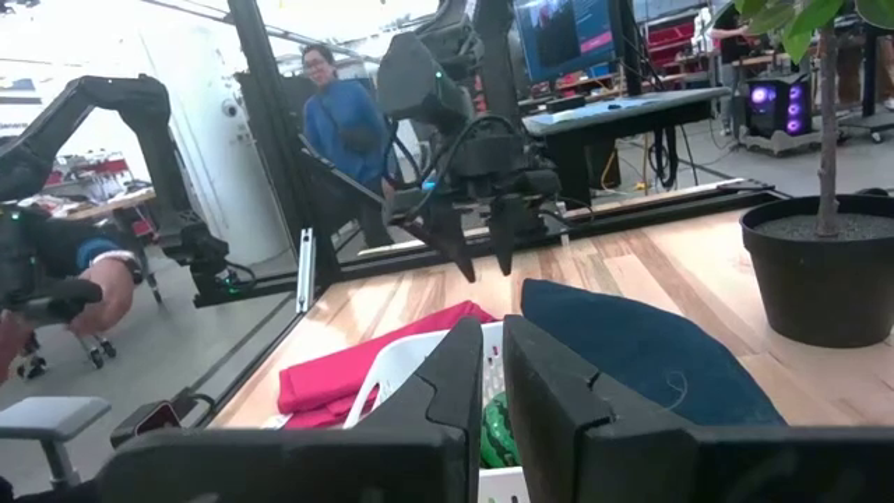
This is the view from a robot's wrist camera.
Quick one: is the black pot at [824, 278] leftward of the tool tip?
no
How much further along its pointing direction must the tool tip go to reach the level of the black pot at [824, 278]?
9in along the approach axis.
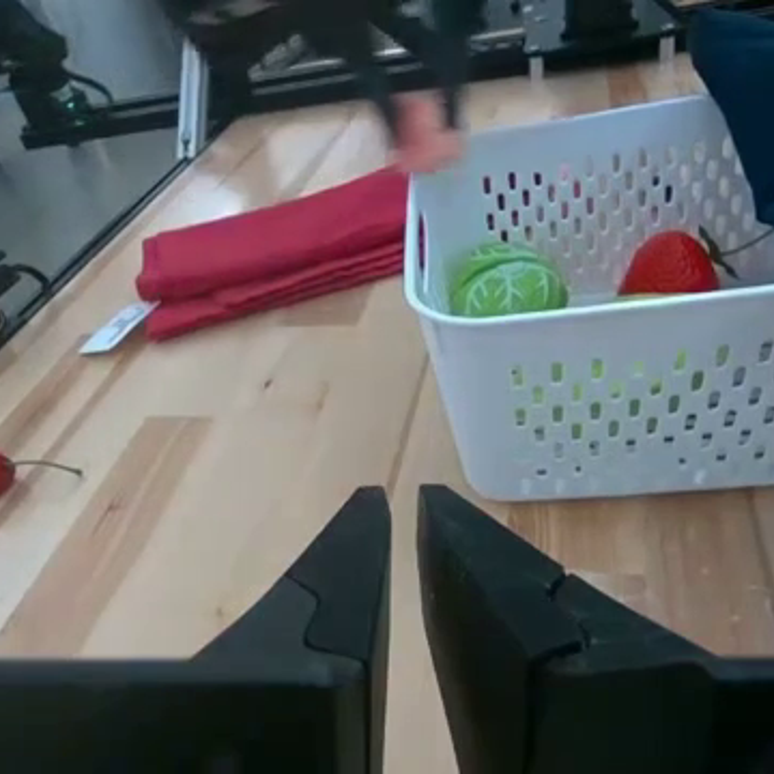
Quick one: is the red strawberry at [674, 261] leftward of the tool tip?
no
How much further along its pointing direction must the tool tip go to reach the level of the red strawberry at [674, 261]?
7in along the approach axis.
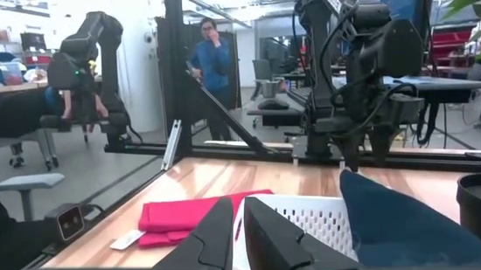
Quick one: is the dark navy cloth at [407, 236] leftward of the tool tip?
no
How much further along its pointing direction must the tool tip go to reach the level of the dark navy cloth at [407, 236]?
5in along the approach axis.
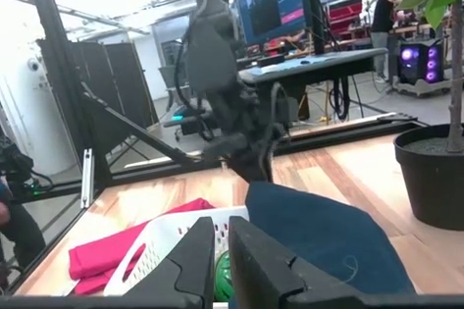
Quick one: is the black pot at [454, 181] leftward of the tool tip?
no
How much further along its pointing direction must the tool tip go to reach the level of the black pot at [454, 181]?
9in along the approach axis.
